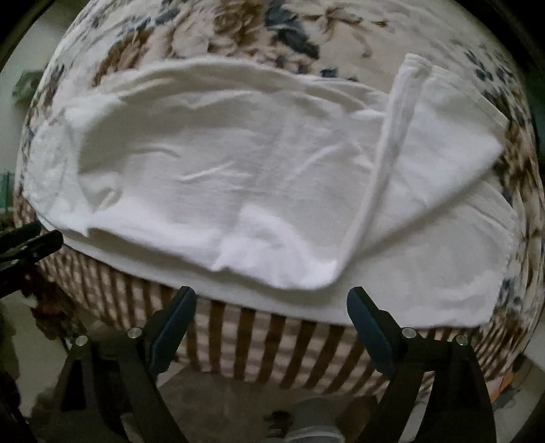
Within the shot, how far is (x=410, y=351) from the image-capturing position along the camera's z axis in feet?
0.189

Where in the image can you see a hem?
[381,177]
